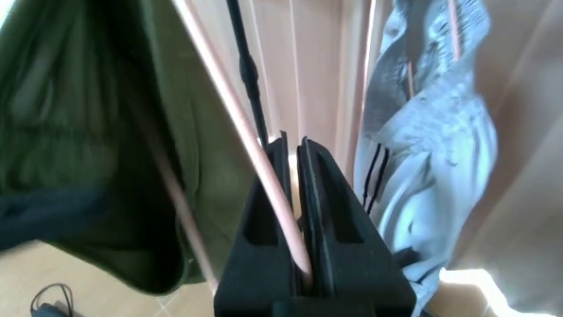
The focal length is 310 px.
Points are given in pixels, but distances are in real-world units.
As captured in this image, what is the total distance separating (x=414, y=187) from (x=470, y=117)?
0.240 feet

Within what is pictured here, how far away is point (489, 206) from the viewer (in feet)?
2.31

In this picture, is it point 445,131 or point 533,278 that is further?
point 533,278

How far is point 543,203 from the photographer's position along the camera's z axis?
60.7 cm

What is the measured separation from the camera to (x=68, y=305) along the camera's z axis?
119.3cm

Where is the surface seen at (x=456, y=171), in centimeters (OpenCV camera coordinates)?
(13.4, 1.0, 23.8)

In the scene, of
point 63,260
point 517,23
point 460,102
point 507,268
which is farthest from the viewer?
point 63,260

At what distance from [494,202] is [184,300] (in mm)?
1047

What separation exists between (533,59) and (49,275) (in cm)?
172.6

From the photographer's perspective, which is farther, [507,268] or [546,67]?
[507,268]

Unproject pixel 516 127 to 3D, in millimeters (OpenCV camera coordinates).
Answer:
(395, -53, 528)

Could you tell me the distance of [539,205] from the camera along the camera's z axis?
613 mm

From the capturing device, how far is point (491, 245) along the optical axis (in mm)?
794

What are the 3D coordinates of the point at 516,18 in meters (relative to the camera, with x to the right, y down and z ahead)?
(0.310, -0.186, 0.416)

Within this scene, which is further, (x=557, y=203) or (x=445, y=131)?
(x=557, y=203)

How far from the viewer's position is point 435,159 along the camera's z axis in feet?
0.84

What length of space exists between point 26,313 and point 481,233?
165.1 cm

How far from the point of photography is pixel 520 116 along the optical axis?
51.0 centimetres

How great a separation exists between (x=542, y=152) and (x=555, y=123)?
0.07m

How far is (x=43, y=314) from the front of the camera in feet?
3.70

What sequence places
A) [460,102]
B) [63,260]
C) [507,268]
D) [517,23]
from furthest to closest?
[63,260] → [507,268] → [517,23] → [460,102]

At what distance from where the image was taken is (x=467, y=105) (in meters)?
0.24

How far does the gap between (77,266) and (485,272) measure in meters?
1.54
